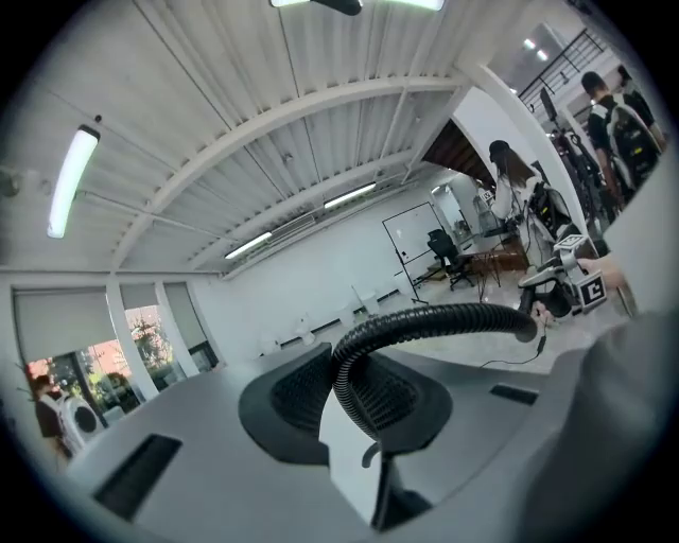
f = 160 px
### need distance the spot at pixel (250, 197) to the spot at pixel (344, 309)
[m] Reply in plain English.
Best guess: 2.83 metres.

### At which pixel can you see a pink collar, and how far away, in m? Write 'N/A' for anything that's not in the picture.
N/A

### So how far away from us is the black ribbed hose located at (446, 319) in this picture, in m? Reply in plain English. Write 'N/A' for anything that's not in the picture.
0.07 metres.

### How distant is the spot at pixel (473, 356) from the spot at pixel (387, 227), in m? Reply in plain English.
Close to 2.36 metres.

